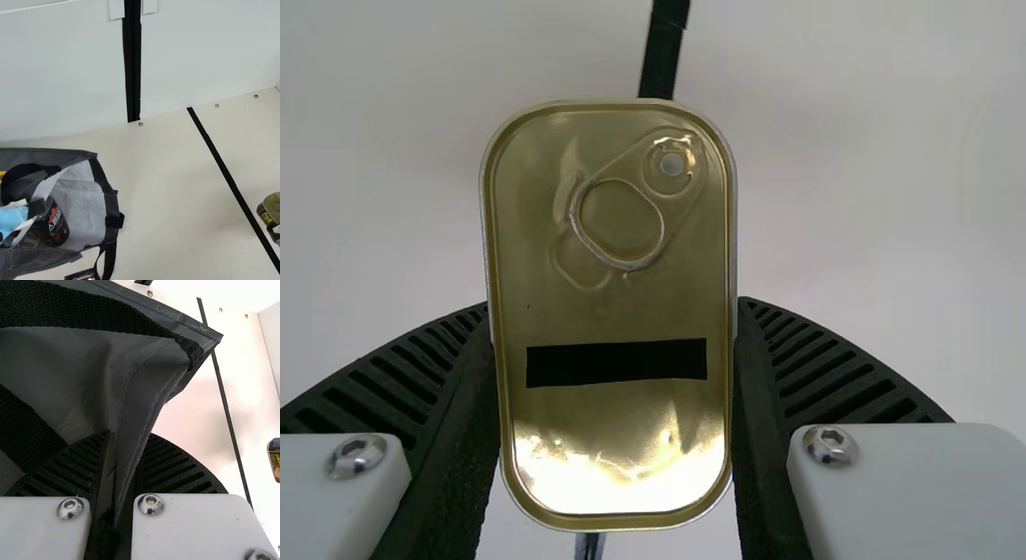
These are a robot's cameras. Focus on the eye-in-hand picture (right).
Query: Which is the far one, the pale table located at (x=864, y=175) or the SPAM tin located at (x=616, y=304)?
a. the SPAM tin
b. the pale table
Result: b
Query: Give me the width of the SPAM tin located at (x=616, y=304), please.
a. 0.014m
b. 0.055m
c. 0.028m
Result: b
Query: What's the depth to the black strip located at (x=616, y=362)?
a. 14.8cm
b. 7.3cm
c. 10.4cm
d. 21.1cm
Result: c
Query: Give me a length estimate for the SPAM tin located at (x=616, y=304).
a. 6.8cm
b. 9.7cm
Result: b
